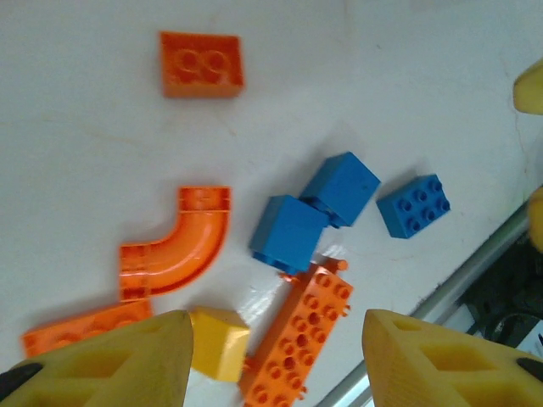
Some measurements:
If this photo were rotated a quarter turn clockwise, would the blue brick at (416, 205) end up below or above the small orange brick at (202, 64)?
below

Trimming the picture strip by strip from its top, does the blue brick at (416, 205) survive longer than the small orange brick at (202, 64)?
yes

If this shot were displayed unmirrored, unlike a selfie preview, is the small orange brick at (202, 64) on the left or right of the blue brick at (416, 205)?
left

